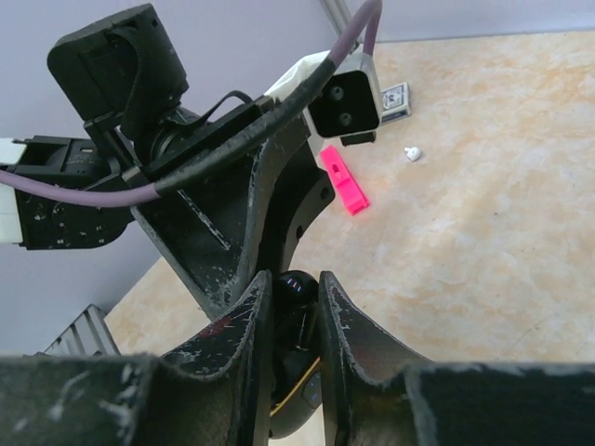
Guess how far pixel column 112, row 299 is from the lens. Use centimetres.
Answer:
approximately 73.1 centimetres
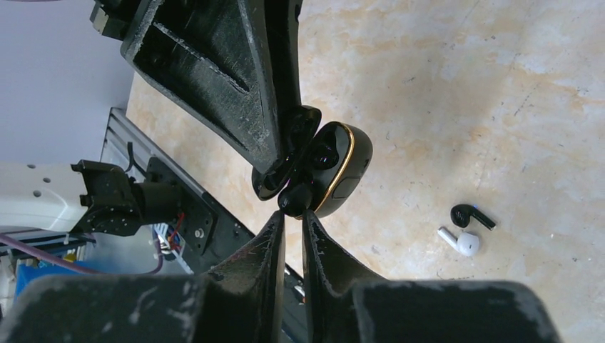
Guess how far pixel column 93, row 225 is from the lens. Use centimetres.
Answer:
approximately 36.6 centimetres
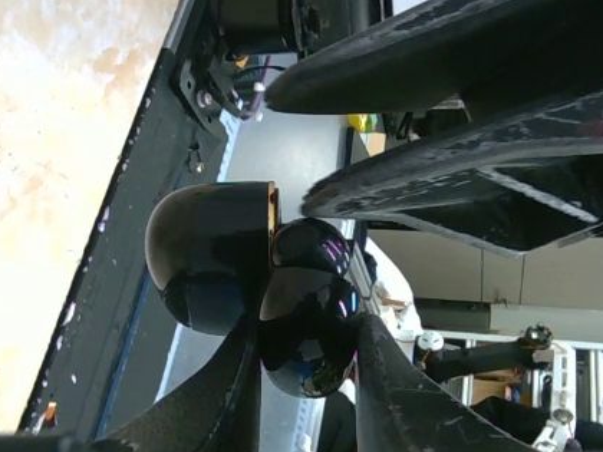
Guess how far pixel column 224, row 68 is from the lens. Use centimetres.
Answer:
approximately 52.3 centimetres
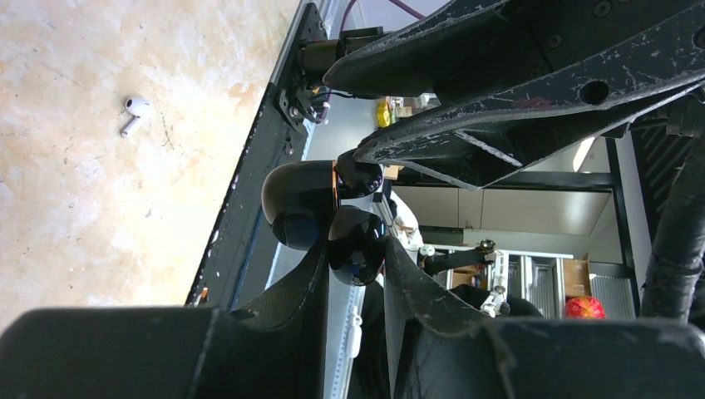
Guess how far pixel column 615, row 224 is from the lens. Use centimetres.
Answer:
approximately 403.4 centimetres
